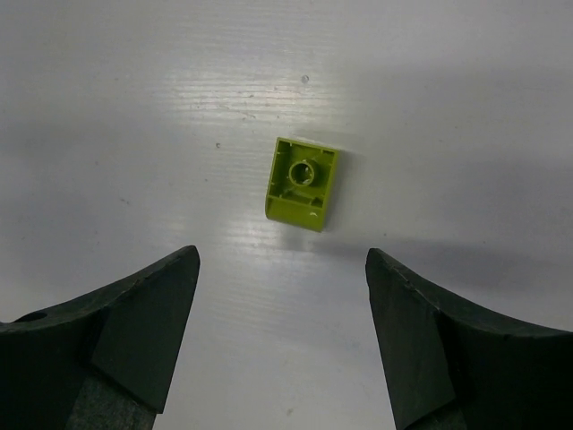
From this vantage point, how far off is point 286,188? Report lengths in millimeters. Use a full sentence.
Relative to the camera, point 286,188 sits at a depth of 187 mm.
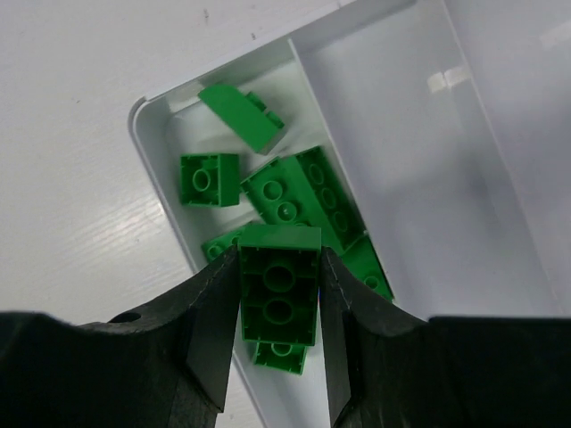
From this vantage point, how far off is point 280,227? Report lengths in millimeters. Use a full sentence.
Relative to the camera, point 280,227 sits at a depth of 147 mm.
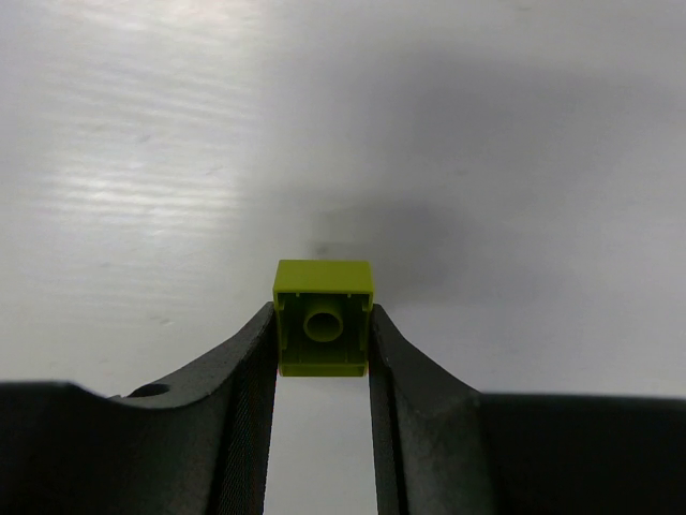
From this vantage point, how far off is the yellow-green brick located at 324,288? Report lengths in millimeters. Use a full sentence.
Relative to the camera, the yellow-green brick located at 324,288 sits at a depth of 129 mm.
